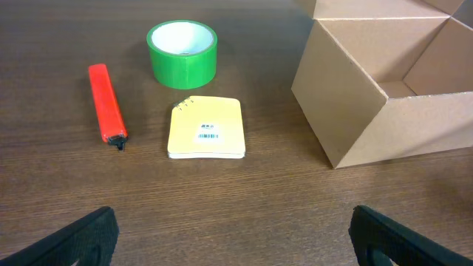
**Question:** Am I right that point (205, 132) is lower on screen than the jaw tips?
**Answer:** no

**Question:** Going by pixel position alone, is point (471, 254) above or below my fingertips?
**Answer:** below

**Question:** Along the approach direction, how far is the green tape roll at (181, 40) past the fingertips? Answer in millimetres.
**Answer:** about 293 millimetres

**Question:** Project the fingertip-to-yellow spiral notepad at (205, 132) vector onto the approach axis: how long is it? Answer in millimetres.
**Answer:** about 161 millimetres

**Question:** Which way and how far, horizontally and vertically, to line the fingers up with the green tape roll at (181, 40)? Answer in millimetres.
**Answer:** left 78 millimetres / up 41 millimetres

